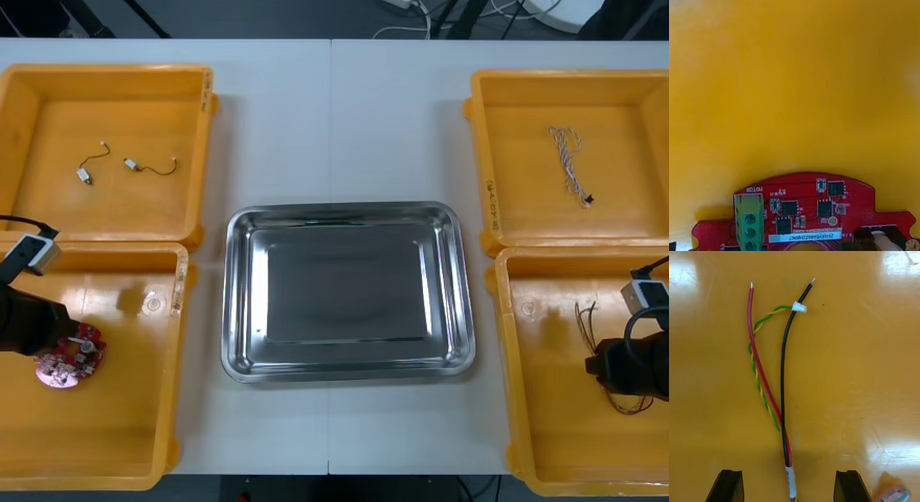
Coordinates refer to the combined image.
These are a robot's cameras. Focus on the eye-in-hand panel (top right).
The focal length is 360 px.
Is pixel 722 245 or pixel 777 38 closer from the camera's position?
pixel 777 38

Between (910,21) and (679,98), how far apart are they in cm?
8.5

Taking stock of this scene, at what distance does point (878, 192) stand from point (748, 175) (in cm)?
5.1

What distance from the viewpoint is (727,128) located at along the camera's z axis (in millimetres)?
128

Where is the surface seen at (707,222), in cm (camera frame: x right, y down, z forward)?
(-3.3, 3.7, 13.7)

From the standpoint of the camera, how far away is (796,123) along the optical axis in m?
0.131

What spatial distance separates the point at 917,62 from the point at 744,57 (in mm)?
61

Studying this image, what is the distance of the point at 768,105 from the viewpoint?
127mm

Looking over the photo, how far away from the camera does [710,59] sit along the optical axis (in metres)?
0.118

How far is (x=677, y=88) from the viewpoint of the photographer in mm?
120

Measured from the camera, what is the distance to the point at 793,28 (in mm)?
118

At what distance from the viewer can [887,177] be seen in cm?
14.4

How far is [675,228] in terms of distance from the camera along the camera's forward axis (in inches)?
5.54

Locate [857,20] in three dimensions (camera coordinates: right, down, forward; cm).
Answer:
(2.1, -3.6, 12.0)

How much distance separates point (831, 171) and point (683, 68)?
67 millimetres

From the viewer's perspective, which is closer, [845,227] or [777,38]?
[777,38]

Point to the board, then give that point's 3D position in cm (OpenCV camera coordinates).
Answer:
(796, 228), at (0.1, 3.9, 14.2)

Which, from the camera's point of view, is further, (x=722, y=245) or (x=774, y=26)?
(x=722, y=245)
